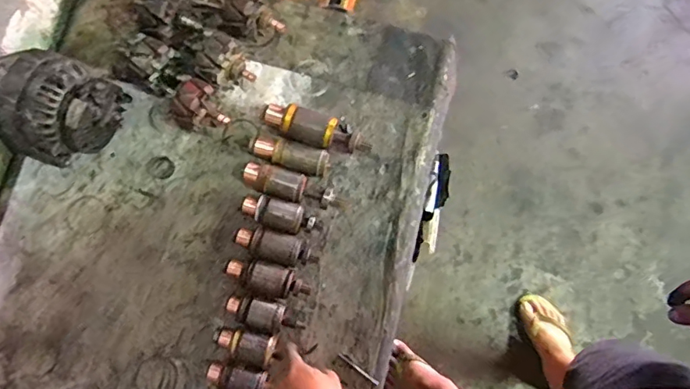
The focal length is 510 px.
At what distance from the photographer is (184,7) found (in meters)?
0.877

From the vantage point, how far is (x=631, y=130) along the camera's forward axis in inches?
60.77

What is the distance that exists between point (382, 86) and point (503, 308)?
2.579 feet

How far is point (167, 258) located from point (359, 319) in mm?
342

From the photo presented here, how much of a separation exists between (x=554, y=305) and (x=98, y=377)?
112.4cm

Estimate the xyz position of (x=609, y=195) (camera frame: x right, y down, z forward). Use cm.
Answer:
(78.0, 0.3, 148.7)

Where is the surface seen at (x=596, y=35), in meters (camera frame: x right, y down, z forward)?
(0.784, -0.495, 1.574)

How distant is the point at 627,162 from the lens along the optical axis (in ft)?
4.936

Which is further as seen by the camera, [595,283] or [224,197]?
[595,283]

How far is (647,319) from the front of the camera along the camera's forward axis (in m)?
1.395

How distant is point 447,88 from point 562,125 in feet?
2.480

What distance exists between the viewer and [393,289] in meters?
0.846

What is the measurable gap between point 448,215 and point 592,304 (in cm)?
46.1

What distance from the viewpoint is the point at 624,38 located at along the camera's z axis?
1.582 meters

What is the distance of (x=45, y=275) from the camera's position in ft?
2.768

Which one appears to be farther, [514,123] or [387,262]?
[514,123]

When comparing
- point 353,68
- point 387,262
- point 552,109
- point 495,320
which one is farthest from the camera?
point 552,109

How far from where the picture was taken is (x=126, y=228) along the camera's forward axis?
0.873 m

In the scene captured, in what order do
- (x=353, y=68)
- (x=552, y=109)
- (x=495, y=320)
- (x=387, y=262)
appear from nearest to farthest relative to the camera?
(x=387, y=262) < (x=353, y=68) < (x=495, y=320) < (x=552, y=109)

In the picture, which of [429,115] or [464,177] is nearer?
[429,115]

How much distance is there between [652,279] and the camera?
4.655 feet

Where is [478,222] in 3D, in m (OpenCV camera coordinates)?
(0.383, 0.080, 1.456)
